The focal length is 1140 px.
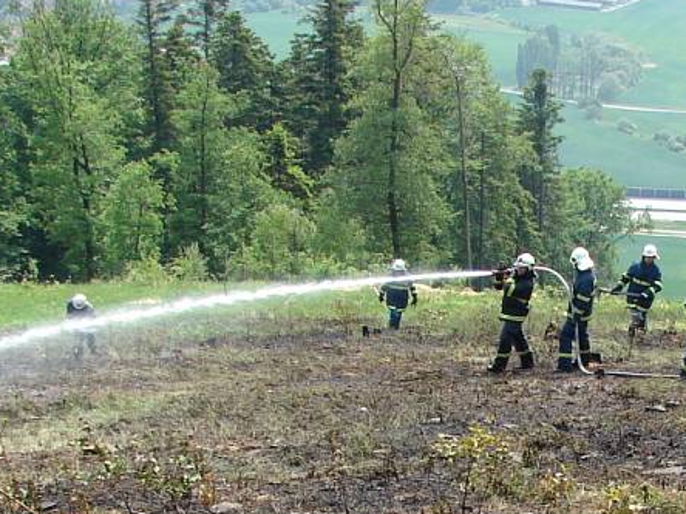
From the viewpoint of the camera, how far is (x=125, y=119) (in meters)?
56.7

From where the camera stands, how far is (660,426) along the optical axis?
513 inches

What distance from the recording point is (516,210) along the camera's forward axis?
57546mm

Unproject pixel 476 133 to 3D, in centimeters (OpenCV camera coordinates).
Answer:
(633, -584, 5408)

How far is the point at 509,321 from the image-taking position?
53.7 ft

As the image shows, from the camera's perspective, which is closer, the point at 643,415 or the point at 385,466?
the point at 385,466

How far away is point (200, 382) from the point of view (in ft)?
56.8

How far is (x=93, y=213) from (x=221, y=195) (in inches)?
264

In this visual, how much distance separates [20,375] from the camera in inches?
730

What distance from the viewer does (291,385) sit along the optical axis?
16.7 meters

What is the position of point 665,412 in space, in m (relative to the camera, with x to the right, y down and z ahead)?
(3.95, 1.91, 13.74)

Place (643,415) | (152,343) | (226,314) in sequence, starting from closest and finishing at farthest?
1. (643,415)
2. (152,343)
3. (226,314)

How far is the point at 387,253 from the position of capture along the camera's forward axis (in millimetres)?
42661

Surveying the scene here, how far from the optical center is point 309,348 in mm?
20194

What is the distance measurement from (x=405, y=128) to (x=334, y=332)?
2108cm

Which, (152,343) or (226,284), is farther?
(226,284)

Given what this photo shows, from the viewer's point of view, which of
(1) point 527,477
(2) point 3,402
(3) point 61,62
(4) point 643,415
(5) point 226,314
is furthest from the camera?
(3) point 61,62

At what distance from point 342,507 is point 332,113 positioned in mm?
48843

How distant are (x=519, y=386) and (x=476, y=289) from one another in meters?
17.1

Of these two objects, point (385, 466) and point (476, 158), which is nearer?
point (385, 466)

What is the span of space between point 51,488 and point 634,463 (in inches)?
231

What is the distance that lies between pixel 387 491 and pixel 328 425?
304 cm

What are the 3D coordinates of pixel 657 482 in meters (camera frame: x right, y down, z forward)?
(3.06, 2.20, 10.91)
